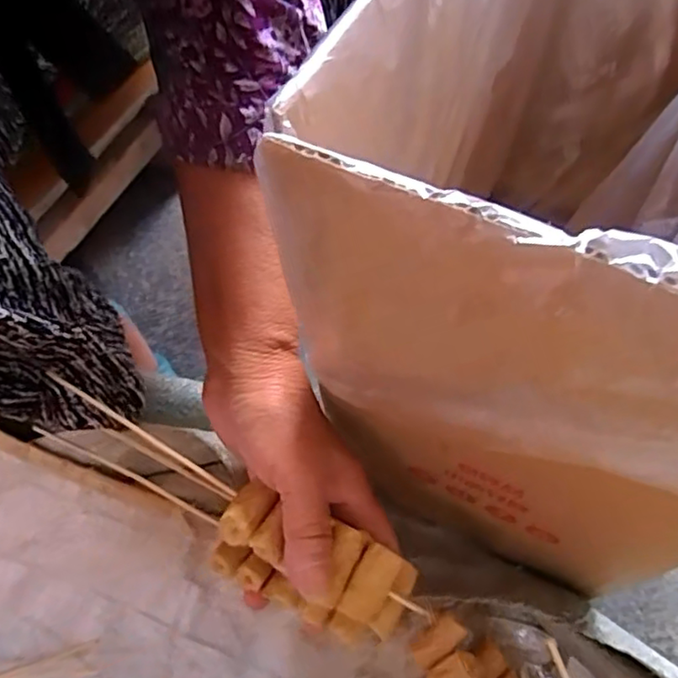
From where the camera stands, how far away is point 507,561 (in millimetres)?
414

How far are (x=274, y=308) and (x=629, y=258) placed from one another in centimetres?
19.4

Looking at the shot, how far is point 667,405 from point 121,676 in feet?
1.310

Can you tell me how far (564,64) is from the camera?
413mm

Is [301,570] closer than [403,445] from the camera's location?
Yes

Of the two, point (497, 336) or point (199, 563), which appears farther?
point (199, 563)

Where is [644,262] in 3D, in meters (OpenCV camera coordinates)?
(0.069, -0.017, 0.142)

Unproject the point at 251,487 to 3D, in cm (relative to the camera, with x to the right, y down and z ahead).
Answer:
(-4.5, 7.5, 31.8)

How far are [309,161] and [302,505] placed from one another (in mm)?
175

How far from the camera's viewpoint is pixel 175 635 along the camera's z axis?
41.6cm

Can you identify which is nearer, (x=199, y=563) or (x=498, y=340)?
(x=498, y=340)

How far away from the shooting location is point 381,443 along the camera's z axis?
34.3 cm

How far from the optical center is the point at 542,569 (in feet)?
1.292

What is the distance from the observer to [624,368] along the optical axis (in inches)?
5.87

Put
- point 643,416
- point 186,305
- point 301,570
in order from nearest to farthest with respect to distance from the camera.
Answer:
point 643,416 → point 301,570 → point 186,305

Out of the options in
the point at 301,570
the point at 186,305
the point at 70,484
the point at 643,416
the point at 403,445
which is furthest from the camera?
the point at 186,305

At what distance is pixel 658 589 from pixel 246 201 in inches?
14.41

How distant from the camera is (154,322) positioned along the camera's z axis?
536 mm

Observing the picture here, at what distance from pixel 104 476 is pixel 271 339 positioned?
6.91 inches

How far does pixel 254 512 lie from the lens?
312 mm

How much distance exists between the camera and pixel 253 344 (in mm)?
308

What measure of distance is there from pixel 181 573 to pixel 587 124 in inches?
17.11

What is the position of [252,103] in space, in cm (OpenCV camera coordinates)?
(-4.1, -11.2, 29.8)
